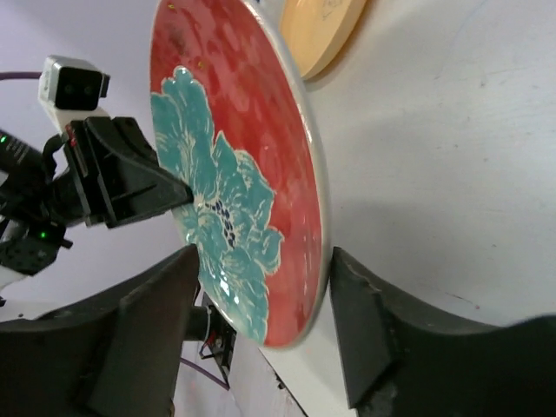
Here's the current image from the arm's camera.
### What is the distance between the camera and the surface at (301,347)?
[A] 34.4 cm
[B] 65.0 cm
A

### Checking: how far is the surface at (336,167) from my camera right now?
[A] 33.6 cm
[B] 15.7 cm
A

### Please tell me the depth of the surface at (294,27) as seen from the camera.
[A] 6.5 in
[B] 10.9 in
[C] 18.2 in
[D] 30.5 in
C

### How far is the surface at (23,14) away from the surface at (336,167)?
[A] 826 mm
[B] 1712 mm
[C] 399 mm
A

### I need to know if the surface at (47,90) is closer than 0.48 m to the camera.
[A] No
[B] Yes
B

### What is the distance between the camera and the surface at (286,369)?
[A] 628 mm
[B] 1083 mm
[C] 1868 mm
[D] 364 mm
D

